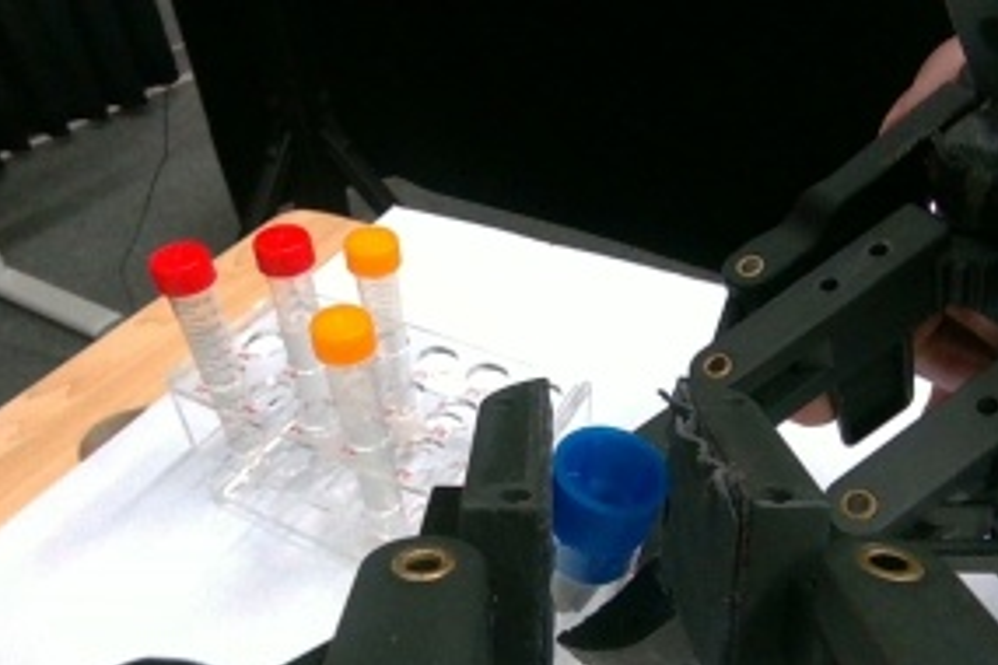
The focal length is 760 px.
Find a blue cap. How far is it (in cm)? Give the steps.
Pixel: (607, 463)
Endpoints: (611, 428), (611, 579)
Size in the image = 579 - 428 = 151 px
Real size ≈ 2.2 cm
Distance = focal length × real size / size in the image = 760 × 2.2 / 151 = 11.1 cm
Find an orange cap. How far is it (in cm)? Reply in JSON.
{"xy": [341, 323], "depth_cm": 25.0}
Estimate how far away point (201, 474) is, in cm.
36.5
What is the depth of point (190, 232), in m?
1.76
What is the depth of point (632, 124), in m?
1.01
